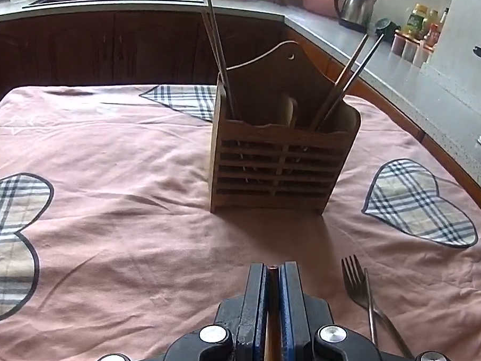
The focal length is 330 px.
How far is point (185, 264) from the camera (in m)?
0.301
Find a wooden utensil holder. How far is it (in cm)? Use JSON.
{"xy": [263, 166], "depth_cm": 34.1}
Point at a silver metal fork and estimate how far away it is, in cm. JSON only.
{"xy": [357, 284], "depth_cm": 32.5}
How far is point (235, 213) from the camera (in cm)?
36.9
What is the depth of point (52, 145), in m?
0.387
